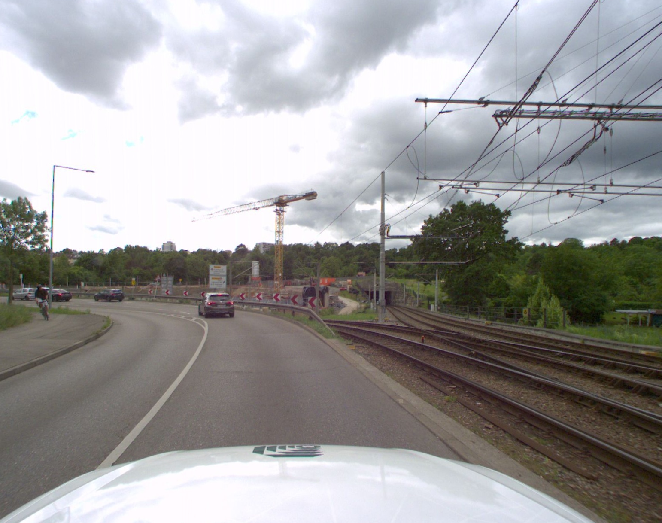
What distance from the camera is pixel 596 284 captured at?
76.2 m

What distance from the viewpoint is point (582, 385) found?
833cm

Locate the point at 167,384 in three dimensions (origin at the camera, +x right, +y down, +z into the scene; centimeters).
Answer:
(-290, 215, 692)

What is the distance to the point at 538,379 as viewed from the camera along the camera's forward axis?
7908mm

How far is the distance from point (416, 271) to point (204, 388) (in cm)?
7604

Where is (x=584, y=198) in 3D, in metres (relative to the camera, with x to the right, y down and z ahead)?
(8.18, -2.00, 15.00)

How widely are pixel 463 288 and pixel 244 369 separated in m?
74.4

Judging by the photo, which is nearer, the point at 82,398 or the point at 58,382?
the point at 82,398

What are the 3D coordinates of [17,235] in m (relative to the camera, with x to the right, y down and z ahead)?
(-25.64, -2.14, 31.32)

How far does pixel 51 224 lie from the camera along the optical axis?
29.7m

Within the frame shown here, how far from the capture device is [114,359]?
975 centimetres

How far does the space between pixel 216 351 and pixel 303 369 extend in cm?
363

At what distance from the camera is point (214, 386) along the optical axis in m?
6.85

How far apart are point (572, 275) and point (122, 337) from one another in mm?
76883

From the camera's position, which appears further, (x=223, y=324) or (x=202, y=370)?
(x=223, y=324)

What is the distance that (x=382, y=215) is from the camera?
1341 inches

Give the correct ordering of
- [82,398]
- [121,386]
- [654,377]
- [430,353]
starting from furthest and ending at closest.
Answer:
[430,353] → [654,377] → [121,386] → [82,398]

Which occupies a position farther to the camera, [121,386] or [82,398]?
[121,386]

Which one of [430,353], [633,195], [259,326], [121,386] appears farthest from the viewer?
[259,326]

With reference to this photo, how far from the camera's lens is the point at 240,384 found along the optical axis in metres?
7.25

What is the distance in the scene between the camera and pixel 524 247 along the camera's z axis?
77.4 metres

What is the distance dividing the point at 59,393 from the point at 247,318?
61.3ft

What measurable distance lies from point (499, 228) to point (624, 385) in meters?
76.0
